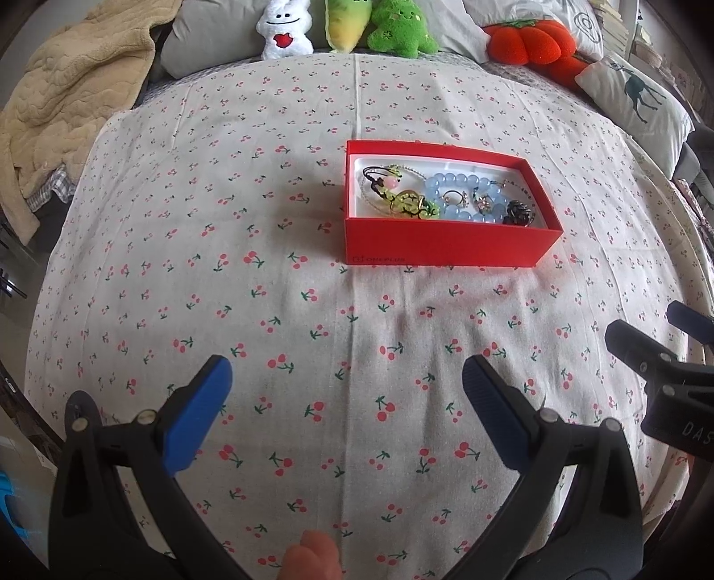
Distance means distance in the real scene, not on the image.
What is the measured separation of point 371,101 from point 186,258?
0.317 metres

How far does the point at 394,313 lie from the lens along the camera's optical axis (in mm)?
198

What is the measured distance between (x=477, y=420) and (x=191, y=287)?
0.242 m

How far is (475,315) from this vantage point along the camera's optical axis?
192mm

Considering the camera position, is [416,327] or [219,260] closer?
[416,327]

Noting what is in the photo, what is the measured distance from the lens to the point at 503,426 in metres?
0.069

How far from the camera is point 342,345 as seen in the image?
0.606 ft

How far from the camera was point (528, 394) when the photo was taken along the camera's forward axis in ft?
0.517

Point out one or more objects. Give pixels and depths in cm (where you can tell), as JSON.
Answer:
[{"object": "pale blue bead bracelet", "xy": [464, 199]}, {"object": "black hair clip", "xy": [518, 213], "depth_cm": 18.5}, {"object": "beige blanket", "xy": [67, 103]}, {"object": "red box", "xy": [446, 243], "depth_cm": 19.1}]

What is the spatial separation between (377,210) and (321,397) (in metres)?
0.139

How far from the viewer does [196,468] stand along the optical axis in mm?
137

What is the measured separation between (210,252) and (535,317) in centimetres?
28.3

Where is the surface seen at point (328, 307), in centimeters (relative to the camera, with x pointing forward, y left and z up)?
(19.7, 1.2, -1.9)

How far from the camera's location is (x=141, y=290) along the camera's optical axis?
0.206 m

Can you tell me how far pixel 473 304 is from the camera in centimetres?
19.8

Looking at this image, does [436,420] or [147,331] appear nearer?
[436,420]

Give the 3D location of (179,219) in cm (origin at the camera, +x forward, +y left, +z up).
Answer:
(24.3, 17.3, 6.4)
